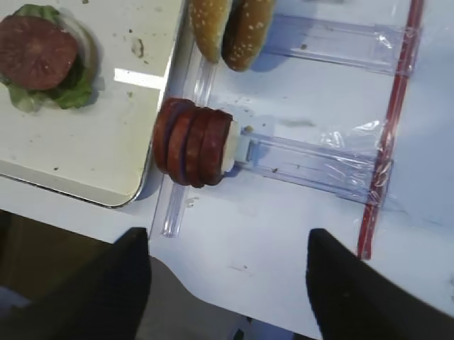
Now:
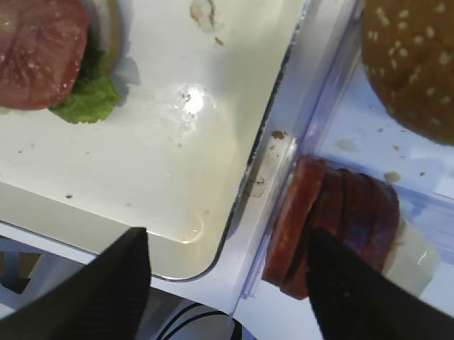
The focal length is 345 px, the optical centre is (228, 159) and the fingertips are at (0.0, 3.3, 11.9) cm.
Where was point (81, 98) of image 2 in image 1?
[70, 91]
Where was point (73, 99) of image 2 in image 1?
[66, 92]
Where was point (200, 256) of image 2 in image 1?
[132, 192]
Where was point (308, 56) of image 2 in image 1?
[193, 67]
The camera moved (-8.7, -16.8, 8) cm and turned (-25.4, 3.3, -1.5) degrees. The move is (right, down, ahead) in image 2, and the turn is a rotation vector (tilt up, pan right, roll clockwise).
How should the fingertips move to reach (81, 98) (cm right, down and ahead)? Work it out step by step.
Match in image 1: (70, 91)
Lens distortion: small
Without the rotation = (70, 91) rotated by (25.4, -3.3, 1.5) degrees = (10, -109)
Parallax in y = -109 - 98 = -207 px
Pixels from centre = -109 - 159 = -268 px
Depth = (focal length * move down - pixels from centre * move ahead) / parallax = (345 * (-16.8) - (-268) * 8) / (-207) = (-5796 - (-2144)) / (-207) = -3652 / (-207) = 17.6 cm
Right of the camera = (x - centre x) * depth / focal length = (81 - 228) * 17.6 / 345 = -7.5 cm
Down from the camera = (y - centre y) * depth / focal length = (98 - 159) * 17.6 / 345 = -3.1 cm
From the fingertips = (right, down, depth) - fingertips = (-7.5, -3.1, 17.6) - (0.0, 3.3, 11.9) = (-7.5, -6.4, 5.7) cm
Between the fingers? no
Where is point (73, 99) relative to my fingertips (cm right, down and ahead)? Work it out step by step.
Match in image 1: (66, 92)
Lens distortion: small
Without the rotation = (66, 92) rotated by (25.4, -3.3, 1.5) degrees = (5, -108)
Parallax in y = -108 - 99 = -207 px
Pixels from centre = -108 - 159 = -267 px
Depth = (focal length * move down - pixels from centre * move ahead) / parallax = (345 * (-16.8) - (-267) * 8) / (-207) = (-5796 - (-2136)) / (-207) = -3660 / (-207) = 17.7 cm
Right of the camera = (x - centre x) * depth / focal length = (73 - 228) * 17.7 / 345 = -8.0 cm
Down from the camera = (y - centre y) * depth / focal length = (99 - 159) * 17.7 / 345 = -3.1 cm
From the fingertips = (right, down, depth) - fingertips = (-8.0, -3.1, 17.7) - (0.0, 3.3, 11.9) = (-8.0, -6.4, 5.8) cm
Between the fingers? no
